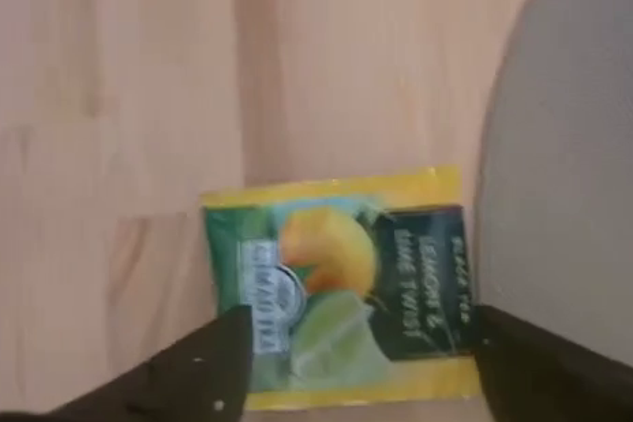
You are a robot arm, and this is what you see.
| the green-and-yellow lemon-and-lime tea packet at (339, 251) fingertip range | 19 mm. |
